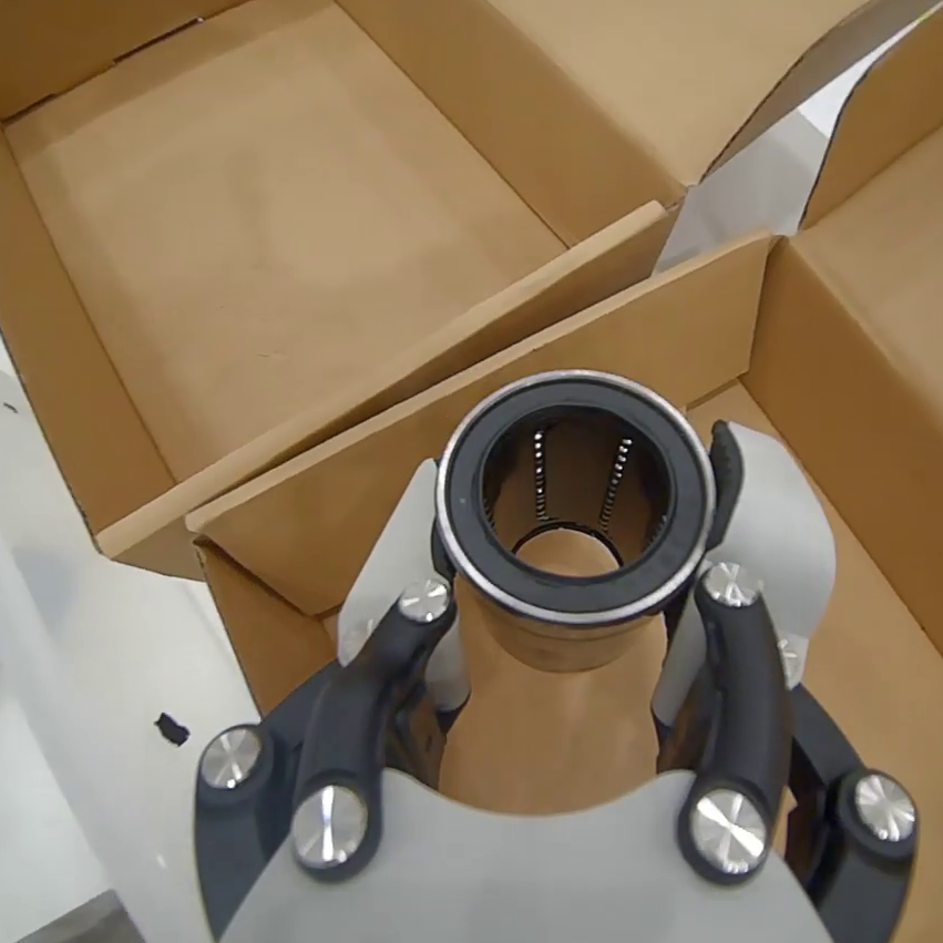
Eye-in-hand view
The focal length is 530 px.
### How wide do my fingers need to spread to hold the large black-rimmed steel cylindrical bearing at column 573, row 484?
That'd be about 4.9 cm.

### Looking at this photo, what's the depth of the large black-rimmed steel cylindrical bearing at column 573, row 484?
Close to 12.7 cm.

